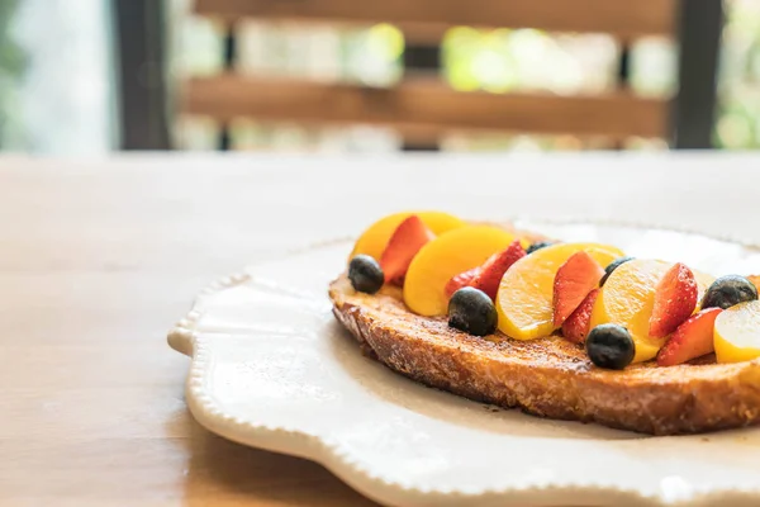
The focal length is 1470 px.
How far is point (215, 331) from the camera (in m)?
0.491
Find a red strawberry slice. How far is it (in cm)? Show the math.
Position in the image: (574, 284)
Edge pixels: (554, 323), (589, 255)
Apparent size = sqrt((589 - 554)^2 + (323 - 255)^2) = 76 px
Physical size: about 2.5 cm
Depth = focal length * physical size / apparent size = 1470 * 2.5 / 76 = 48.4 cm
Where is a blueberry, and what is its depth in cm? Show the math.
Position in the image: (473, 312)
Edge pixels: (451, 297), (495, 330)
Apparent size = sqrt((495 - 451)^2 + (330 - 297)^2) = 55 px
Physical size: about 1.8 cm
Depth = focal length * physical size / apparent size = 1470 * 1.8 / 55 = 48.1 cm
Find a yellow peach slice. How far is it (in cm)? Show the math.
Position in the image: (538, 288)
Edge pixels: (499, 327), (597, 243)
Apparent size = sqrt((597 - 499)^2 + (327 - 243)^2) = 129 px
Physical size: about 4.3 cm
Depth = focal length * physical size / apparent size = 1470 * 4.3 / 129 = 49.0 cm
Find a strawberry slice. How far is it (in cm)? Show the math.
Position in the image: (673, 301)
Edge pixels: (658, 337), (685, 266)
Apparent size = sqrt((685 - 658)^2 + (337 - 266)^2) = 76 px
Physical size: about 2.4 cm
Depth = focal length * physical size / apparent size = 1470 * 2.4 / 76 = 46.4 cm
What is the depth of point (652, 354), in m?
0.455
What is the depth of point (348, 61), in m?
1.394
